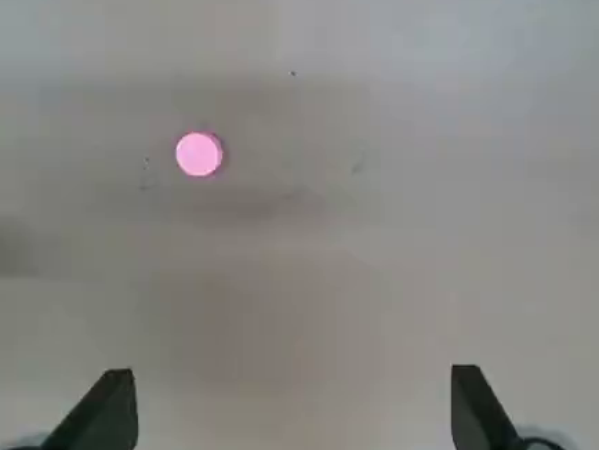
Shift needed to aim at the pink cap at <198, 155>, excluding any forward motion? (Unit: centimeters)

10.7 cm to the left, 4.2 cm up

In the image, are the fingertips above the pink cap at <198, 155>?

no

